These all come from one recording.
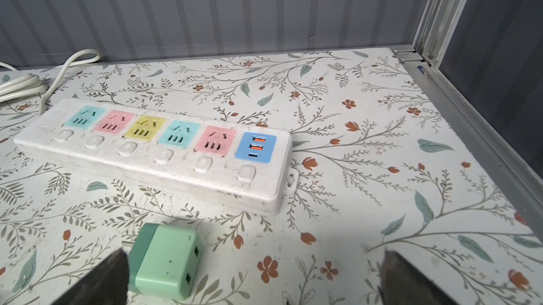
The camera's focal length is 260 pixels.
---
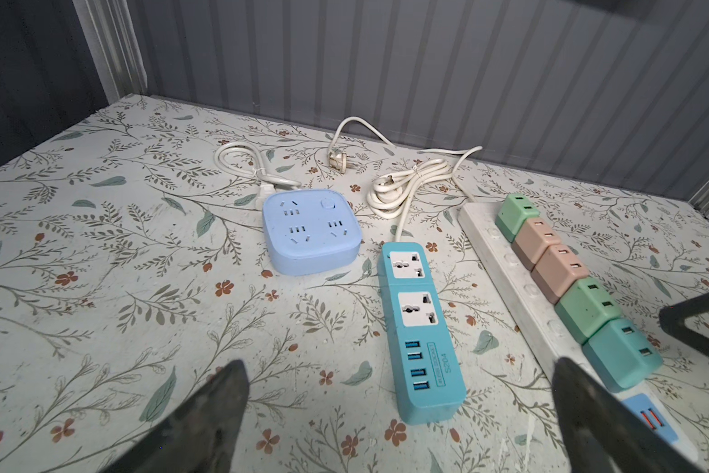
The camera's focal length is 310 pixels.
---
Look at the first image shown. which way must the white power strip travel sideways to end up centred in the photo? right
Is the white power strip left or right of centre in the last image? right
